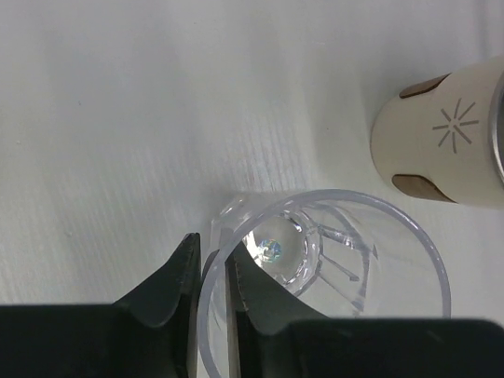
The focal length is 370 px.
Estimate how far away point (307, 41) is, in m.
0.204
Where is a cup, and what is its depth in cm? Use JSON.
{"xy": [439, 131], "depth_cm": 16.4}
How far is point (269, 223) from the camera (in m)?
0.188
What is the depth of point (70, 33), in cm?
17.8
